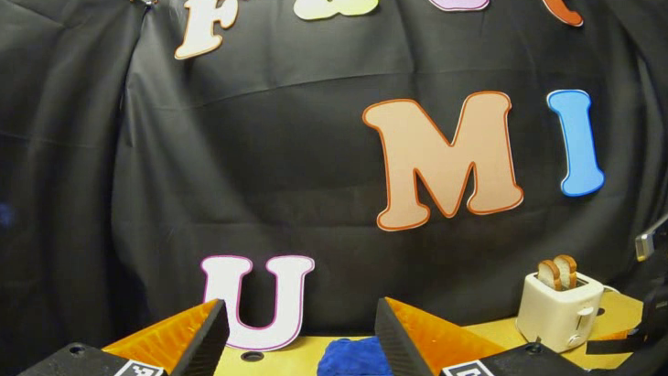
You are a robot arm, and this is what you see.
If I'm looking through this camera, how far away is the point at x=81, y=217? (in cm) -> 56.6 cm
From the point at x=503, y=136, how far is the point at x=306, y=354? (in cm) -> 70.4 cm
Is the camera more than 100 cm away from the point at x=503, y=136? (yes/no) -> No
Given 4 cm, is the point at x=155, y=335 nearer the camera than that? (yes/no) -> No
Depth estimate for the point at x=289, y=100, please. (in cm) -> 65.3 cm
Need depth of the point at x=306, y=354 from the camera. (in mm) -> 568 mm
